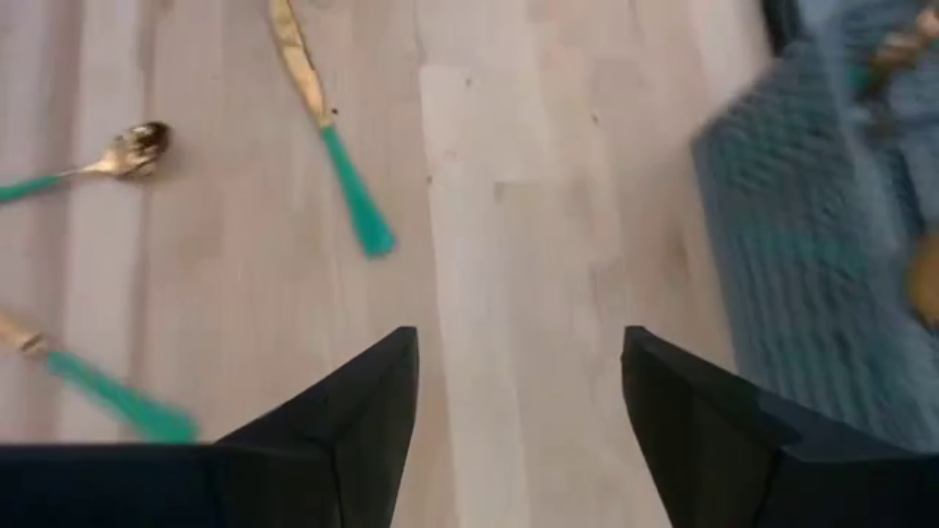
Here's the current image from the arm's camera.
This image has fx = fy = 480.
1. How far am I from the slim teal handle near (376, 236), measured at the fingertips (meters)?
0.238 m
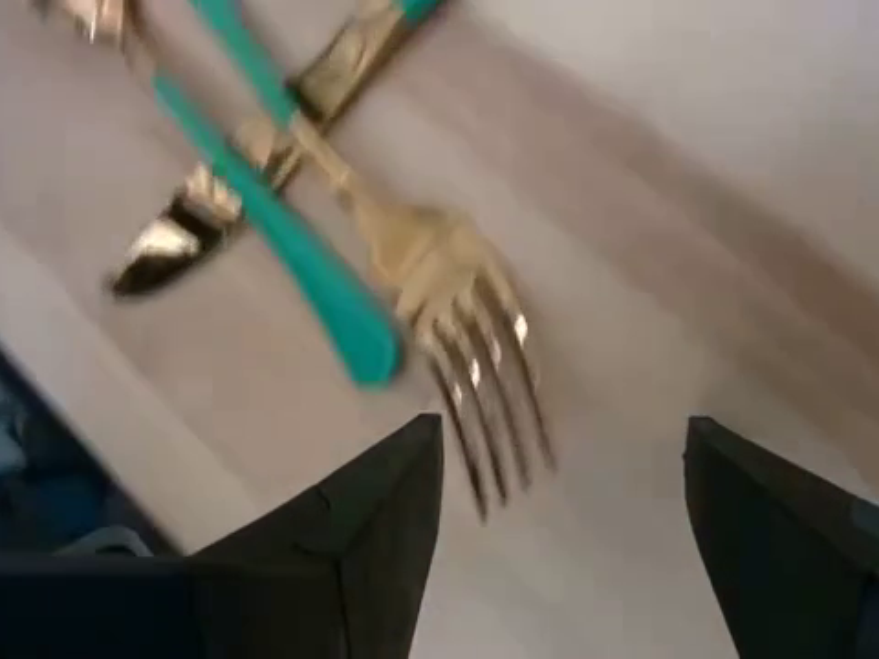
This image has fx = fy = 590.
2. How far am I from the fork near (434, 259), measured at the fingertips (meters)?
0.049 m
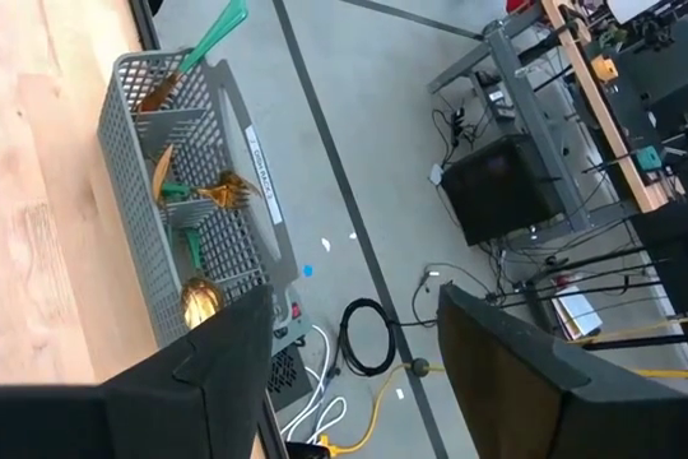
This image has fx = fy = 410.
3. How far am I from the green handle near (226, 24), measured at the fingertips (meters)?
0.416 m
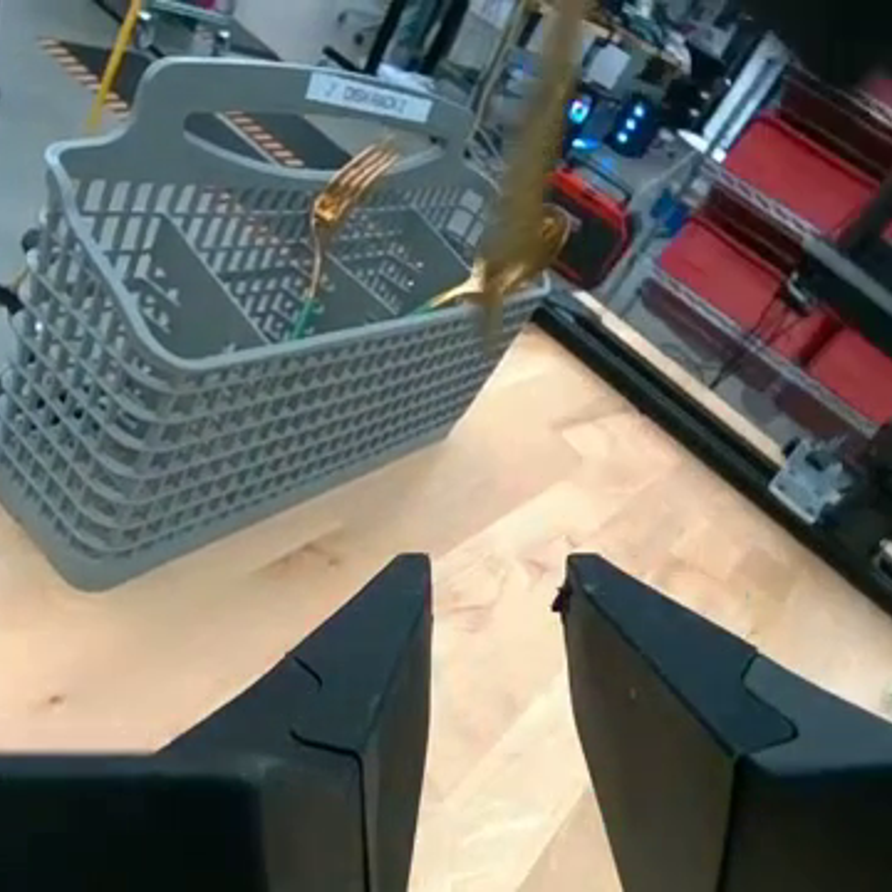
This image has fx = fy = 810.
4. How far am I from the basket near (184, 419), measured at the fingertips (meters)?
0.223 m
